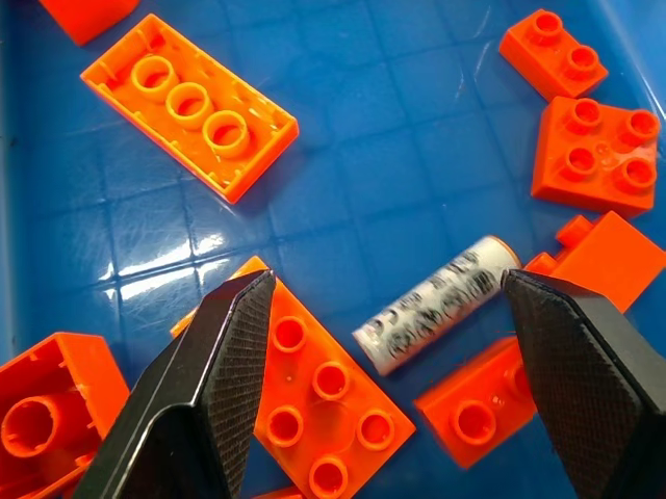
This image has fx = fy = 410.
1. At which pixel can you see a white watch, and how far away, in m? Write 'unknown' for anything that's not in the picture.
unknown
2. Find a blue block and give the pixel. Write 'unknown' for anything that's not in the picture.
unknown
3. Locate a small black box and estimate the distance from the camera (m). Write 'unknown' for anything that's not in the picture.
unknown
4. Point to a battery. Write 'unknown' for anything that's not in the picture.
(436, 304)
